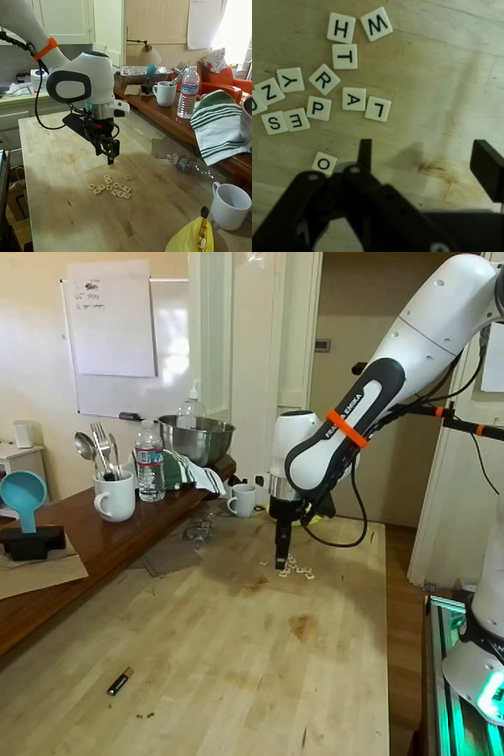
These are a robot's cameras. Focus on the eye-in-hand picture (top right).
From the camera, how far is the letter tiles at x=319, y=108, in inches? 8.4
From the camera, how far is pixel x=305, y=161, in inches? 9.3
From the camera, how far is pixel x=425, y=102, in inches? 8.4
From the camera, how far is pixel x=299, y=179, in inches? 4.4
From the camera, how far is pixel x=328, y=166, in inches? 9.2
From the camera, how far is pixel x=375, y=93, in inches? 8.3
